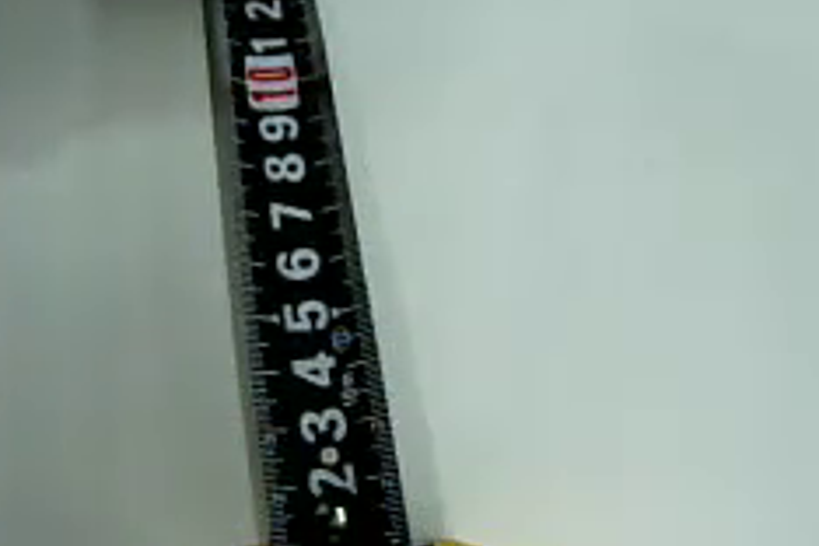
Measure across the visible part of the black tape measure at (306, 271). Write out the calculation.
Physical size ≈ 2.1 cm
Edge pixels: (236, 283), (360, 262)
Apparent size = √((360 - 236)² + (283 - 262)²) = 126 px
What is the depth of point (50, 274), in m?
0.15
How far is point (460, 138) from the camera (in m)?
0.16
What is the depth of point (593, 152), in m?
0.15
